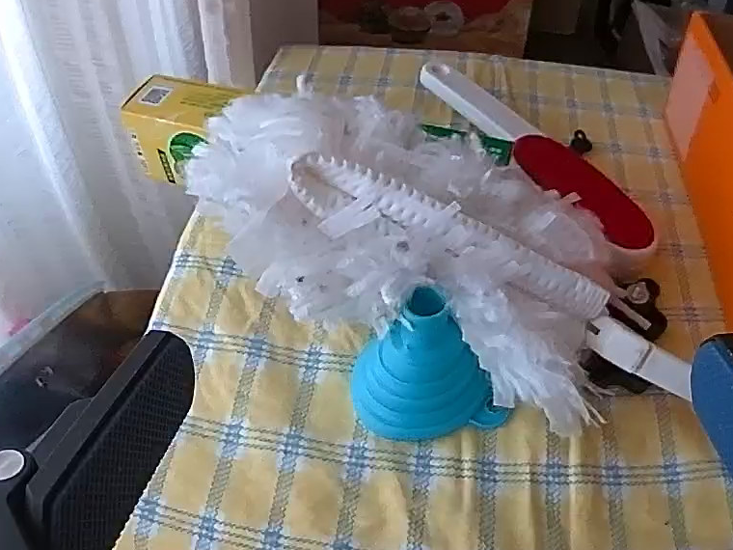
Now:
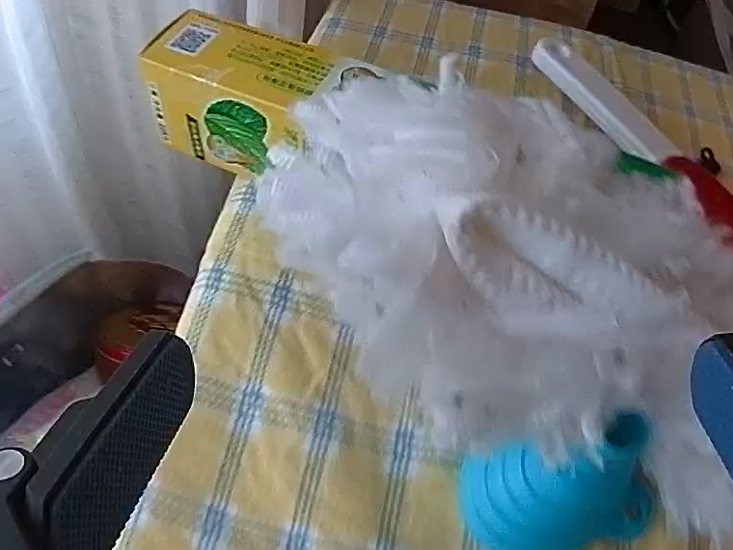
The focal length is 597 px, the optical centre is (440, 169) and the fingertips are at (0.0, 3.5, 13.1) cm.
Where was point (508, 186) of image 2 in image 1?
[335, 148]
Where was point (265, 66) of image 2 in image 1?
[207, 106]
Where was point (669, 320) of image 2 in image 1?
[446, 222]
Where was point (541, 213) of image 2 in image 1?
[348, 160]
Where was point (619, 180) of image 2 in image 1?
[417, 139]
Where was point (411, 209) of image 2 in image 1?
[267, 165]
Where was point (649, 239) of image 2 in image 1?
[438, 174]
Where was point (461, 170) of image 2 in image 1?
[298, 140]
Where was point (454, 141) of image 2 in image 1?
[294, 123]
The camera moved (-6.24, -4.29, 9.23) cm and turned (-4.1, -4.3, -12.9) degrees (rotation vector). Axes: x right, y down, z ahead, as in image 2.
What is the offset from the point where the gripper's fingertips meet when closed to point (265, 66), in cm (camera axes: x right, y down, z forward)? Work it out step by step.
In image 1: (207, 106)
Lens distortion: too large to triangulate
Estimated depth ≈ 23.4 cm
Right of the camera ≈ -7.1 cm
Down from the camera ≈ -4.2 cm
From the fingertips = (right, down, depth) − fingertips = (-7.1, -4.2, 23.4) − (0.0, 3.5, 13.1) = (-7.1, -7.7, 10.3) cm
Would the fingertips close on that exact spot? no
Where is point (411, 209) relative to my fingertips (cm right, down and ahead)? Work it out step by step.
In image 1: (267, 165)
Lens distortion: too large to triangulate
Estimated depth ≈ 14.4 cm
Right of the camera = (x − centre x) × depth ÷ focal length = (411 − 440) × 14.4 ÷ 597 = -0.7 cm
Down from the camera = (y − centre y) × depth ÷ focal length = (209 − 169) × 14.4 ÷ 597 = 1.0 cm
From the fingertips = (right, down, depth) − fingertips = (-0.7, 1.0, 14.4) − (0.0, 3.5, 13.1) = (-0.7, -2.5, 1.3) cm
Would the fingertips close on that exact spot? no
